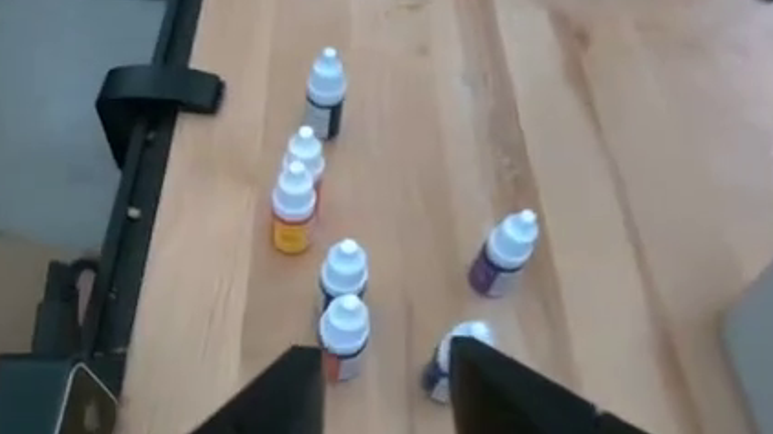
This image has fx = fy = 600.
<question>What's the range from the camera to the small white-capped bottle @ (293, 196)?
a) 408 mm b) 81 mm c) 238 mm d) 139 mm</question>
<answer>c</answer>
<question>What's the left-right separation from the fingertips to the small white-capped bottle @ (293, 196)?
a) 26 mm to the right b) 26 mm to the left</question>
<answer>b</answer>
